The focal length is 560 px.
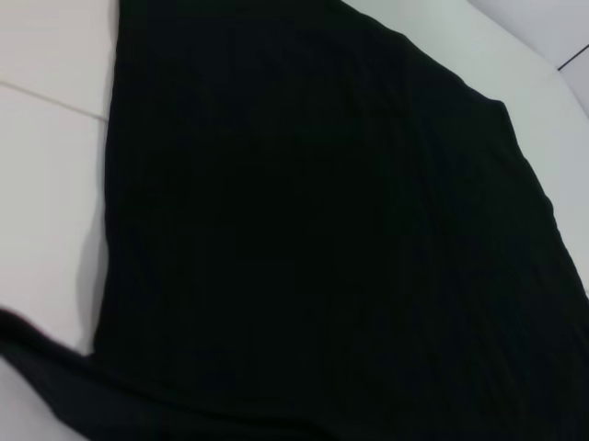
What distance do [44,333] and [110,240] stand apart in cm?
6.2

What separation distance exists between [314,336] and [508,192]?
0.37 m

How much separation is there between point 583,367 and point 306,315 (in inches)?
11.86

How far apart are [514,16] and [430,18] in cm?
31.6

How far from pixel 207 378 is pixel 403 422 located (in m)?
0.13

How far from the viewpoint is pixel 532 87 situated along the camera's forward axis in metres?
0.92

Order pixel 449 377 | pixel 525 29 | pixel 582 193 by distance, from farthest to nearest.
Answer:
1. pixel 525 29
2. pixel 582 193
3. pixel 449 377

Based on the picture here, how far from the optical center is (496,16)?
39.78 inches

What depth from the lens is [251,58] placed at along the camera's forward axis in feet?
1.46

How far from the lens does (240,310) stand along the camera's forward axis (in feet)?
0.98

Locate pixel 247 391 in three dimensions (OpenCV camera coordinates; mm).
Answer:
(-20, 82, 273)

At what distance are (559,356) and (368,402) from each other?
24.2cm

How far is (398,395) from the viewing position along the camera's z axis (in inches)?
13.27

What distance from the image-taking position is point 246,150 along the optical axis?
0.38 metres

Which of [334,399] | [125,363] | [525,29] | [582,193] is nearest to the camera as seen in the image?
[125,363]

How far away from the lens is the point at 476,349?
1.353ft

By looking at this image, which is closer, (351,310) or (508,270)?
(351,310)

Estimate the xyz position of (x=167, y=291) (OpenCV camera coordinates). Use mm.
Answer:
(-60, 34, 280)

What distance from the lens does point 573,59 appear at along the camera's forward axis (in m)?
1.08

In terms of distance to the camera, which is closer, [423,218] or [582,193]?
[423,218]

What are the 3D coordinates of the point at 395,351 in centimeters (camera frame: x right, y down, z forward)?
(6.8, 8.1, 35.7)

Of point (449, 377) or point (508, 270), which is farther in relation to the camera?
point (508, 270)

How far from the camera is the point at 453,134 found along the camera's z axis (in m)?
0.60
